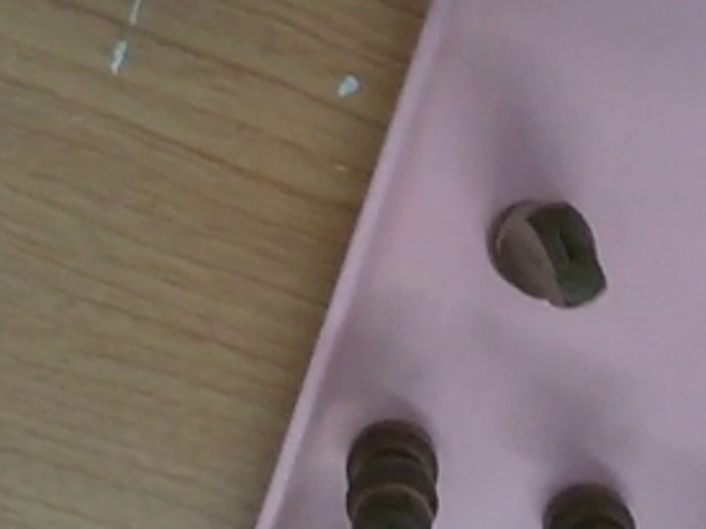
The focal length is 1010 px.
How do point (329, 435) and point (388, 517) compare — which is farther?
point (329, 435)

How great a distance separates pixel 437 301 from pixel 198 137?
0.05 metres

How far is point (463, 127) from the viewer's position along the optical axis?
18.2cm

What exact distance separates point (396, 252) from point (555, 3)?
0.05 meters

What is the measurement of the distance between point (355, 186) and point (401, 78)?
0.83 inches

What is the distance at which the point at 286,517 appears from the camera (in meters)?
0.19

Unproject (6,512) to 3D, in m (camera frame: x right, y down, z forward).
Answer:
(-0.064, 0.046, 0.193)

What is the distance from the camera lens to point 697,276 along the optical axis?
7.21 inches

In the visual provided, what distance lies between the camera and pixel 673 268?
18.3 cm

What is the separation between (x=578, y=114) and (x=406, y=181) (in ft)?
0.11

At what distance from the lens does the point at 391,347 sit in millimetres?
185

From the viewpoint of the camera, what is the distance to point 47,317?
190 mm

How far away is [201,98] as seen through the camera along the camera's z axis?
0.19m

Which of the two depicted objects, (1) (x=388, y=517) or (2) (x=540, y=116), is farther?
(2) (x=540, y=116)

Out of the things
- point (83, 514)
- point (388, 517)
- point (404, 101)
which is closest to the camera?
point (388, 517)

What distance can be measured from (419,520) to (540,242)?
0.05 m

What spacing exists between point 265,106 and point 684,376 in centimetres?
9.2

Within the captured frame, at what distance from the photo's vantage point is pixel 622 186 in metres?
0.18

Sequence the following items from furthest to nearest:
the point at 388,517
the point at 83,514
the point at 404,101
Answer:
the point at 83,514, the point at 404,101, the point at 388,517

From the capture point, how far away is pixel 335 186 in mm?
187

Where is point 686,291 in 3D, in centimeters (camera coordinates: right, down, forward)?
(6.3, 0.5, 18.3)

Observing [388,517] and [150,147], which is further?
[150,147]

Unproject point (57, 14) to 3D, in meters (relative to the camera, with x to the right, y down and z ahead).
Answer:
(-0.050, -0.043, 0.186)
